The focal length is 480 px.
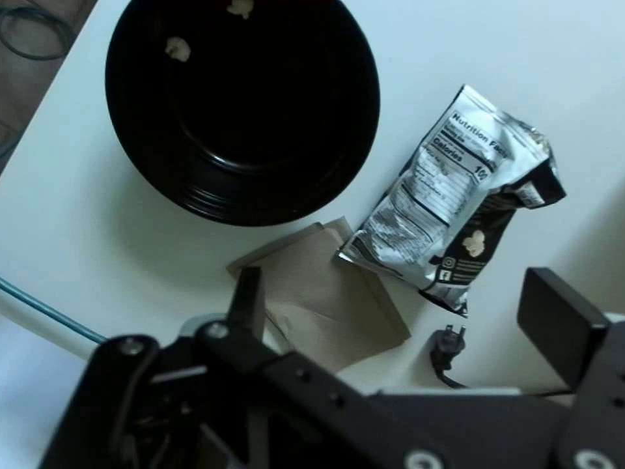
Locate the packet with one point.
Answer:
(429, 189)

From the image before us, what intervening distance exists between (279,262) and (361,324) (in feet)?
0.356

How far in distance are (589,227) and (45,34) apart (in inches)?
45.63

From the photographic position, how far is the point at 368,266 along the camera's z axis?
0.419 metres

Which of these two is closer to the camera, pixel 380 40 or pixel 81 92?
pixel 380 40

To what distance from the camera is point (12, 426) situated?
946 millimetres

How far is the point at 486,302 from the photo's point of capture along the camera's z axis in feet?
1.529

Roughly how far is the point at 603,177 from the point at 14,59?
1.226m

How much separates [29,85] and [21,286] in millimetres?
871

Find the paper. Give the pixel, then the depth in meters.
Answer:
(331, 299), 0.465 meters

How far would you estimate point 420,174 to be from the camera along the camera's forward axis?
35.6 cm

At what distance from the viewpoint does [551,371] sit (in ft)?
1.685

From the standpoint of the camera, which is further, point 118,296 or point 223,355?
point 118,296

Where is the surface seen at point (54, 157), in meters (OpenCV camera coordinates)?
(-0.217, -0.065, 0.397)

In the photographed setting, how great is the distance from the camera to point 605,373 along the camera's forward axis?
3.71 inches

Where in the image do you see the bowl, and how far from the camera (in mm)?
(272, 98), 362 mm

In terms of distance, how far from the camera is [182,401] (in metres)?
0.112

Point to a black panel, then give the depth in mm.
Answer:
(491, 228), 368 mm

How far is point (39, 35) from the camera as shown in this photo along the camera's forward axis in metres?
1.075

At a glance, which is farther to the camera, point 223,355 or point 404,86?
point 404,86

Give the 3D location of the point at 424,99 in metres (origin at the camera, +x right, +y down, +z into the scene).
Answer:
(0.084, -0.102, 0.363)
